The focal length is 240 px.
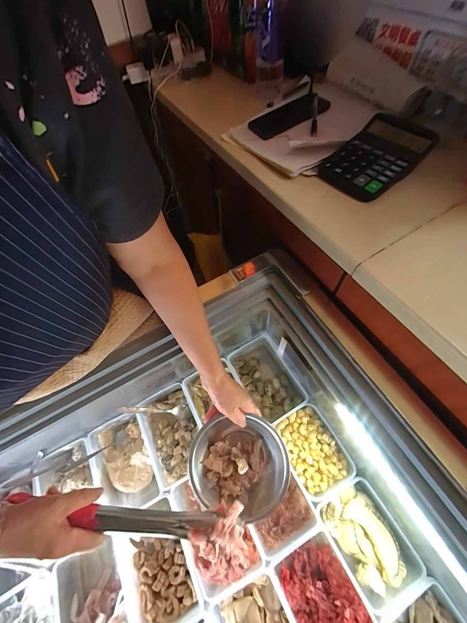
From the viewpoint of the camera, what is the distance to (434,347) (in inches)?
11.20

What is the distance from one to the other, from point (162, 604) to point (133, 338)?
0.497m

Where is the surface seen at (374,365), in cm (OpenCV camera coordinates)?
(26.3, 9.9, 43.7)

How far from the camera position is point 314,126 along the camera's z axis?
48.3cm

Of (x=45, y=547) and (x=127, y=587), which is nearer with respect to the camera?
(x=45, y=547)

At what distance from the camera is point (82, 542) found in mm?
278

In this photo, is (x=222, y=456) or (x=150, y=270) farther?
(x=222, y=456)

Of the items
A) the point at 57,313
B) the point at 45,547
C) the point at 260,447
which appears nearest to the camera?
the point at 57,313

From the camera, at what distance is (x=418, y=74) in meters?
0.460

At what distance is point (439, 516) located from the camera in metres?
0.315

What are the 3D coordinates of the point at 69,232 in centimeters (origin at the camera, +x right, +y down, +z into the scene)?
(-11.8, -5.7, 16.9)

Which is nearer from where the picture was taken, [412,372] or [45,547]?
[45,547]

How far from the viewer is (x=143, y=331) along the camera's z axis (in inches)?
17.18

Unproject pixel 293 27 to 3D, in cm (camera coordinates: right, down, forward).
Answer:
(15.2, -72.2, 59.8)

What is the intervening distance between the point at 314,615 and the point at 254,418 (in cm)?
36.1

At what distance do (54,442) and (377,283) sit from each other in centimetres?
69.8

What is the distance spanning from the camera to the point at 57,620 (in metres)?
0.415

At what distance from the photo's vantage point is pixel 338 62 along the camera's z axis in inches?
20.76

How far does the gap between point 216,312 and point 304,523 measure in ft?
1.486

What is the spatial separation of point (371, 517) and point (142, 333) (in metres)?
0.563

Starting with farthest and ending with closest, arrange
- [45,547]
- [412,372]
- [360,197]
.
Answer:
[360,197], [412,372], [45,547]

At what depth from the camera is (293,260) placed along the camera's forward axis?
492 mm

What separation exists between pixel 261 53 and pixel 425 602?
114.1 centimetres
